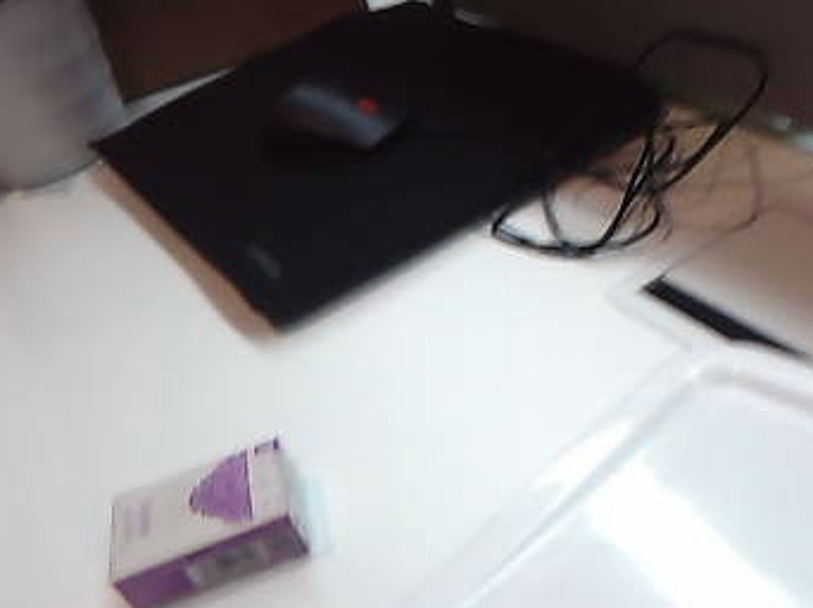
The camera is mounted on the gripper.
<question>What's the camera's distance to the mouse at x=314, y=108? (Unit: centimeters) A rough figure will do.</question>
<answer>Somewhere near 71 centimeters.</answer>
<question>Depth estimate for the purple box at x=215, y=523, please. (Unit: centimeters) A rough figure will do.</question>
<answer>Its depth is about 44 centimeters.</answer>
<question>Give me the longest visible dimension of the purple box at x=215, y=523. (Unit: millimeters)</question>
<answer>I'd guess 78 millimeters.</answer>
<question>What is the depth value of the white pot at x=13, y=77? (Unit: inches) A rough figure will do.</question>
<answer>Roughly 31 inches.</answer>
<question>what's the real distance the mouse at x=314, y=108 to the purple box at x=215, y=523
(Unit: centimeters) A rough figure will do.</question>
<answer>The distance is about 36 centimeters.</answer>
